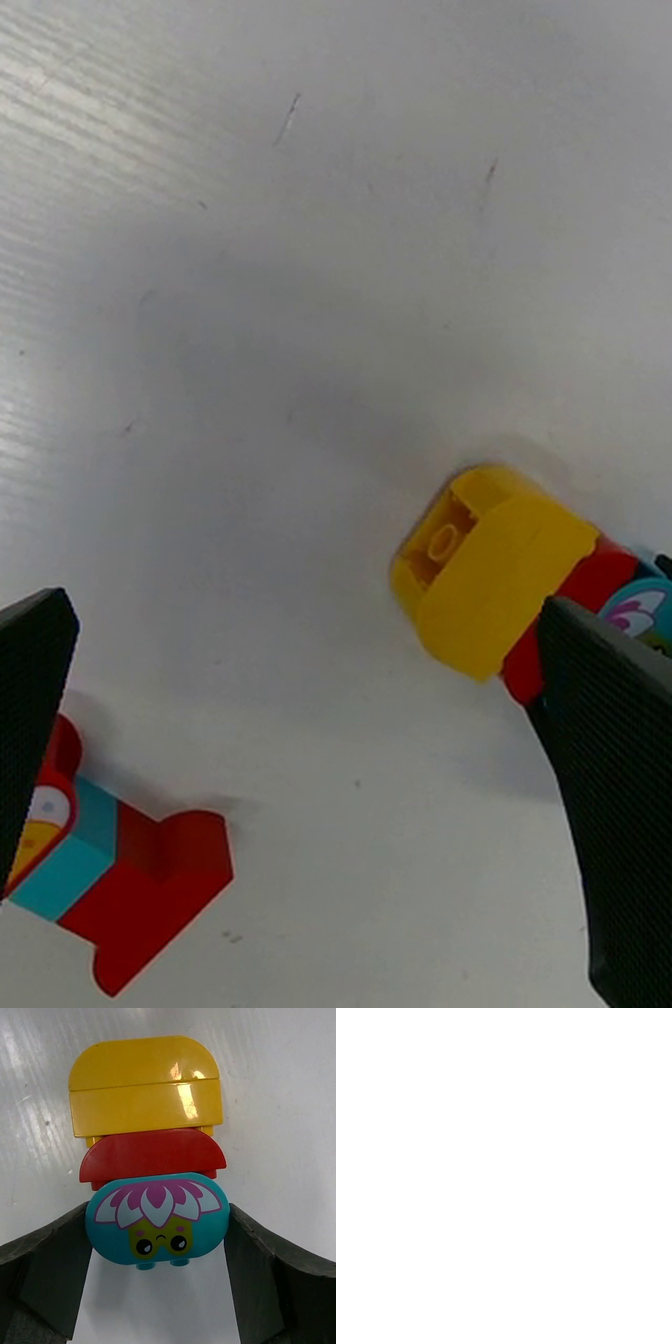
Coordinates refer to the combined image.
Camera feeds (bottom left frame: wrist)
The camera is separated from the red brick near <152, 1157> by 123 mm.
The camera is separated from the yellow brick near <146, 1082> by 119 mm.
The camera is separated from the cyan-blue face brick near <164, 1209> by 122 mm.
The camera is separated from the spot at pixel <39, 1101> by 151 mm.
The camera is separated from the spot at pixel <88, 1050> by 117 mm.
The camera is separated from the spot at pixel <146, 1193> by 122 mm.
